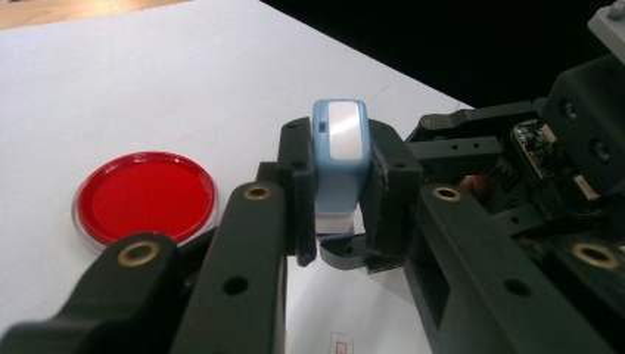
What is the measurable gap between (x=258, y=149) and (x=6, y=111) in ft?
0.590

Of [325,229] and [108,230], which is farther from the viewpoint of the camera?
[108,230]

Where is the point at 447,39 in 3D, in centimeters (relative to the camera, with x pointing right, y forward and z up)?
(34.1, 80.4, 34.9)

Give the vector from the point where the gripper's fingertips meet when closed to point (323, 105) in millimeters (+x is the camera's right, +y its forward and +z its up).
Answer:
(-1, 1, 20)

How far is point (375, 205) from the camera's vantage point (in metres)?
0.092

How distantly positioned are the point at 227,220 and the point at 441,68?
91.4 cm

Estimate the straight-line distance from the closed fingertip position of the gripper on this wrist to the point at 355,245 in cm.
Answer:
4.0

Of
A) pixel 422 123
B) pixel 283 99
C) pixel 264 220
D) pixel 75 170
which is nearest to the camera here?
pixel 264 220

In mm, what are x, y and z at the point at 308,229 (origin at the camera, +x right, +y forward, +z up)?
(-1, 89, -14)

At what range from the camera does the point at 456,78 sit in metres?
0.847

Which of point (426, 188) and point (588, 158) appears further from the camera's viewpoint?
point (588, 158)

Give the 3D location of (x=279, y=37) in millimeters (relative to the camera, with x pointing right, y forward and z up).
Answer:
(-46, 443, 194)

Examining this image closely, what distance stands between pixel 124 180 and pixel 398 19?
32.91 inches

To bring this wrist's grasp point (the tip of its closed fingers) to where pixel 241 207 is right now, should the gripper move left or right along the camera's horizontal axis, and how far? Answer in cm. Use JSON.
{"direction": "left", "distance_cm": 2.1}

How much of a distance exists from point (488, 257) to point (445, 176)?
4.15 inches

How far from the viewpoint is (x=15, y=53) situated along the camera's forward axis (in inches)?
10.66

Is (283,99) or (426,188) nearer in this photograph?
(426,188)

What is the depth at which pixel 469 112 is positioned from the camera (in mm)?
151

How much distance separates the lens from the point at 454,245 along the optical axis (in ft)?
0.200

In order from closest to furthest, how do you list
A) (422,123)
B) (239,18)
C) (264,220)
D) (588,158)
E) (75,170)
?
(264,220)
(588,158)
(422,123)
(75,170)
(239,18)

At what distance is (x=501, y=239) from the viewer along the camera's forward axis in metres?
0.062

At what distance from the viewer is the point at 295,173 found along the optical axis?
8.4cm

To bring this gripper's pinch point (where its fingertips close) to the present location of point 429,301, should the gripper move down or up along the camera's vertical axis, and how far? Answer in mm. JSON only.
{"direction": "down", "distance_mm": 34}

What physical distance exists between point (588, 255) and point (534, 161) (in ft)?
0.283

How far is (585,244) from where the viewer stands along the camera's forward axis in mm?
61

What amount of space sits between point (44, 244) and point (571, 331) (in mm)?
222

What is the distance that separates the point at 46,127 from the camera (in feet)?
0.742
